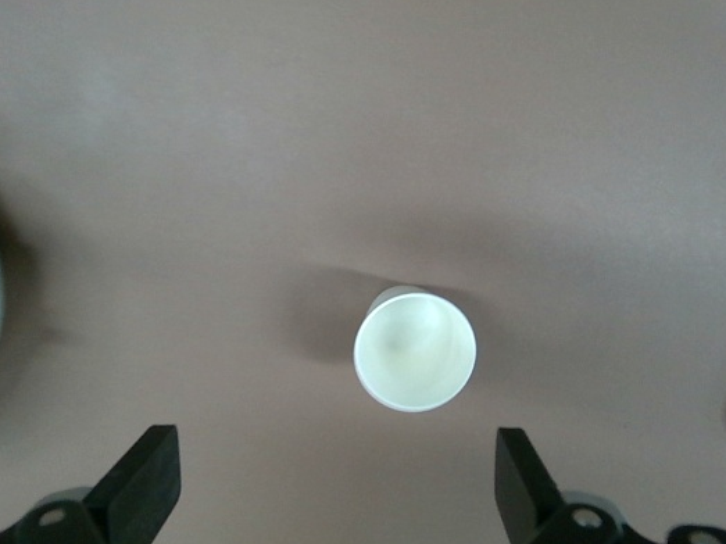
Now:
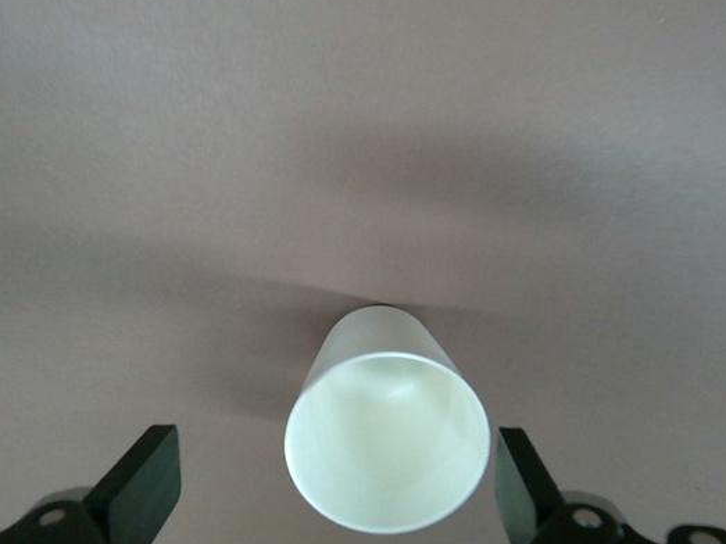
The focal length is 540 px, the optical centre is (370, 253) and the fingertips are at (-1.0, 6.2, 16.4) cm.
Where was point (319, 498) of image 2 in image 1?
[372, 386]
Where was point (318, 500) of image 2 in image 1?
[371, 386]
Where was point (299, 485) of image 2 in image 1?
[360, 377]
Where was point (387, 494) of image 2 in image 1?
[413, 390]
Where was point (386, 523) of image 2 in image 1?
[413, 404]
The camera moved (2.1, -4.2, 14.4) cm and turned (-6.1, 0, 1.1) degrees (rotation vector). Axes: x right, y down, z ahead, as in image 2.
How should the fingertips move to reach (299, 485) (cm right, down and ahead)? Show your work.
Same point in image 1: (360, 377)
Lens distortion: small
With the camera's turn undone = (360, 377) rotated by (6.1, 0, -1.1) degrees = (362, 318)
Shift in y = 318 − 485 = -167 px
Pixels from centre = 318 − 253 = 65 px
Depth = (focal length × move down − pixels from centre × move ahead) / shift = (540 × (-4.2) − 65 × 14.4) / (-167) = (-2268 − 936) / (-167) = -3204 / (-167) = 19.2 cm
Right of the camera = (x − centre x) × depth / focal length = (299 − 370) × 19.2 / 540 = -2.5 cm
Down from the camera = (y − centre y) × depth / focal length = (485 − 253) × 19.2 / 540 = 8.2 cm
Offset = (right, down, depth) − fingertips = (-2.5, 8.2, 19.2) − (-1.0, 6.2, 16.4) = (-1.5, 2.0, 2.8) cm
Between the fingers? no
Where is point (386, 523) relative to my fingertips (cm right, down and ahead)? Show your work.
Same point in image 1: (413, 404)
Lens distortion: small
With the camera's turn undone = (413, 404) rotated by (6.1, 0, -1.1) degrees = (414, 343)
Shift in y = 343 − 523 = -180 px
Pixels from centre = 343 − 253 = 90 px
Depth = (focal length × move down − pixels from centre × move ahead) / shift = (540 × (-4.2) − 90 × 14.4) / (-180) = (-2268 − 1296) / (-180) = -3564 / (-180) = 19.8 cm
Right of the camera = (x − centre x) × depth / focal length = (386 − 370) × 19.8 / 540 = 0.6 cm
Down from the camera = (y − centre y) × depth / focal length = (523 − 253) × 19.8 / 540 = 9.9 cm
Offset = (right, down, depth) − fingertips = (0.6, 9.9, 19.8) − (-1.0, 6.2, 16.4) = (1.6, 3.7, 3.4) cm
Between the fingers? no
